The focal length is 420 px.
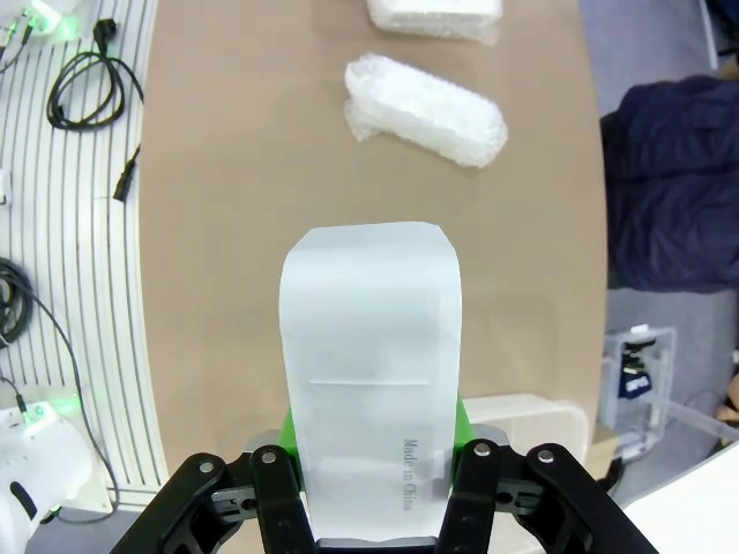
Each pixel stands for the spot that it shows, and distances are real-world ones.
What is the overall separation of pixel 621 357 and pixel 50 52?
6.814 ft

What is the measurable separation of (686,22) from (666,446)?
239.0cm

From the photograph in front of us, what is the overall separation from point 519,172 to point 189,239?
401 mm

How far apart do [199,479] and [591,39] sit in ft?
6.787

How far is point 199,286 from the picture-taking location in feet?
1.474

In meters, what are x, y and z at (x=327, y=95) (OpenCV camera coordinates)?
(-0.049, -0.221, 0.450)

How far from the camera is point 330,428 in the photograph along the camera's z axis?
0.346 ft

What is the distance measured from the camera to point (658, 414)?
1.566m

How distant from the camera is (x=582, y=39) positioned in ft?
1.607

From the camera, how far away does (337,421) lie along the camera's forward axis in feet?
0.344

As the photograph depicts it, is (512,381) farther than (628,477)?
No

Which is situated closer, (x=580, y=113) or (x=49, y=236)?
(x=580, y=113)

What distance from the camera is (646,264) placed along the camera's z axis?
0.593m

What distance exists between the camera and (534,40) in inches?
18.88

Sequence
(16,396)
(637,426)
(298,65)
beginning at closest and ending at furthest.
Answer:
(298,65) → (16,396) → (637,426)

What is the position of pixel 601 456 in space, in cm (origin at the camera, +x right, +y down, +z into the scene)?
(86.4, 63.4, 132.1)

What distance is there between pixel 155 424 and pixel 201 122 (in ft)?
1.502

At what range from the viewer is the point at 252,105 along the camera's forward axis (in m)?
0.439

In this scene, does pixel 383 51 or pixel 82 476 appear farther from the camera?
pixel 82 476

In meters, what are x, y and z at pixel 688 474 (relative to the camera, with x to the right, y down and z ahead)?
(0.636, 0.375, 0.603)

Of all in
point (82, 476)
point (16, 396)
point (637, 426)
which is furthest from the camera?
point (637, 426)

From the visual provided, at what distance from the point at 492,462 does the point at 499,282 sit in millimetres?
423

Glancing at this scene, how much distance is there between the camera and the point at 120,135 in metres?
0.536
